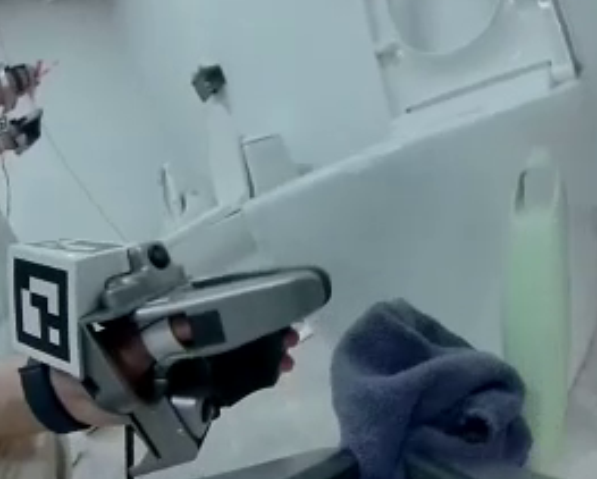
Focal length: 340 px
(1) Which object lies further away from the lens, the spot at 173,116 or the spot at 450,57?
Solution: The spot at 173,116.
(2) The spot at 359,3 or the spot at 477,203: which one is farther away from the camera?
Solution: The spot at 359,3.
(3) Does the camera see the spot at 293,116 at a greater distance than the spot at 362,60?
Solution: Yes.
